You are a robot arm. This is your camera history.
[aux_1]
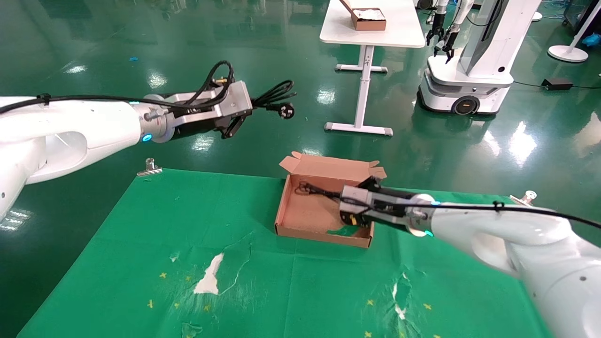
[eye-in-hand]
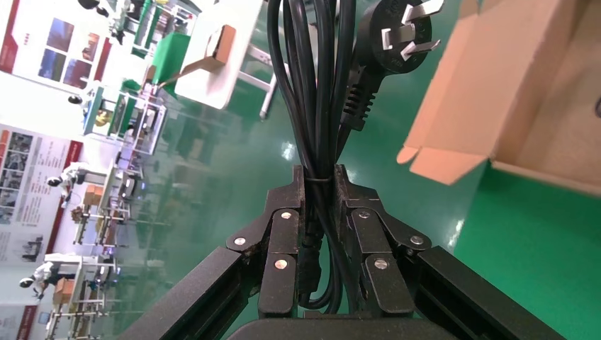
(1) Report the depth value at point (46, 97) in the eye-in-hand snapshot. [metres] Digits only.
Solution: 5.01
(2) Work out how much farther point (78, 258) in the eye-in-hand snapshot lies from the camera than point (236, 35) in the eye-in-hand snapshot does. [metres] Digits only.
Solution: 3.75
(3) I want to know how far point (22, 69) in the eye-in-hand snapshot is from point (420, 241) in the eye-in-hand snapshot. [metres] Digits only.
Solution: 6.74
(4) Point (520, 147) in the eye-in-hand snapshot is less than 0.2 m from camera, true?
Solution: No.
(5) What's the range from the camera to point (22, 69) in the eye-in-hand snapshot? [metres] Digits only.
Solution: 4.86
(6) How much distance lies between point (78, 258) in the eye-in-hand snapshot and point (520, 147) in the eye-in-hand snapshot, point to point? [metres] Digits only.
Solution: 6.30
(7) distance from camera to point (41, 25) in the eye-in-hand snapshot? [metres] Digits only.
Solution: 4.88
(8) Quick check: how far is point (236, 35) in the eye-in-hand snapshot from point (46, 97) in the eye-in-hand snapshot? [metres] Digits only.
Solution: 5.41
